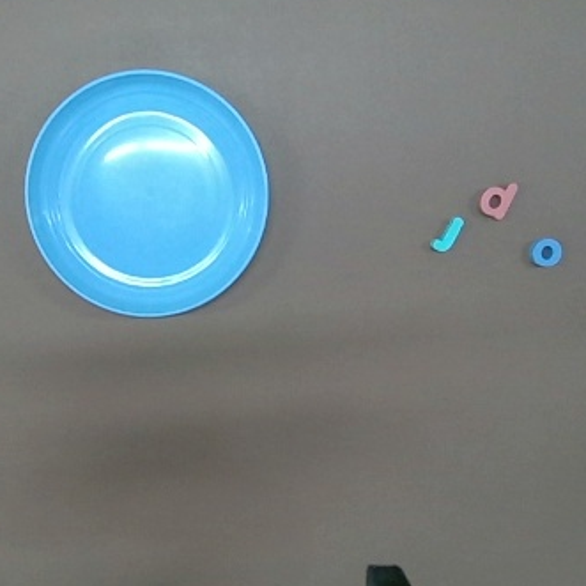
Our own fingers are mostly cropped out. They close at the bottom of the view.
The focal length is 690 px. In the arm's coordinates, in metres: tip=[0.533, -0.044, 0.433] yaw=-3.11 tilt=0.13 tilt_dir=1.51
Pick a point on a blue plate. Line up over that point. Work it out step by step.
Blue plate: pixel (147, 193)
Where the gripper would land: (202, 283)
Gap right in the picture ≈ -0.045 m
Gap up in the picture ≈ 0.074 m
Picture right, in the arm's axes = (cos(yaw), sin(yaw)) = (cos(-3.11), sin(-3.11)) = (-1.000, -0.032)
Picture up, in the arm's axes = (-sin(yaw), cos(yaw)) = (0.032, -1.000)
Move = gap right · picture right + gap up · picture up = -0.045 · (-1.000, -0.032) + 0.074 · (0.032, -1.000) = (0.047, -0.073) m
Goal = tip + move = (0.533, -0.044) + (0.047, -0.073) = (0.580, -0.117) m
Length of the move = √(0.047² + (-0.073)²) = 0.087 m
Lined up already (within 0.02 m)? 0.087 ≥ 0.02, so no
